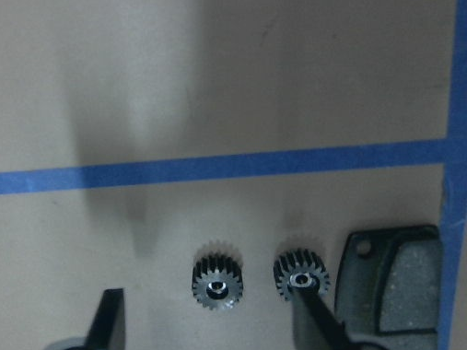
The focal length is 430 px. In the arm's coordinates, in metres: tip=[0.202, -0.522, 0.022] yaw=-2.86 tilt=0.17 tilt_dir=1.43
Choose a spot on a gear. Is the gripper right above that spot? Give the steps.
Gear: at (218, 285)
Spot straight below the gripper: (207, 279)
Gap right in the picture ≈ 0.005 m
Gap up in the picture ≈ -0.006 m
Picture right, in the arm's axes = (cos(yaw), sin(yaw)) = (cos(-2.86), sin(-2.86)) = (-0.961, -0.278)
Picture up, in the arm's axes = (-sin(yaw), cos(yaw)) = (0.278, -0.961)
Move = gap right · picture right + gap up · picture up = 0.005 · (-0.961, -0.278) + (-0.006) · (0.278, -0.961) = (-0.006, 0.004) m
Goal = tip + move = (0.202, -0.522) + (-0.006, 0.004) = (0.196, -0.518) m
Length of the move = √((-0.006)² + 0.004²) = 0.007 m
Lined up (within 0.02 m)? 0.007 < 0.02, so yes
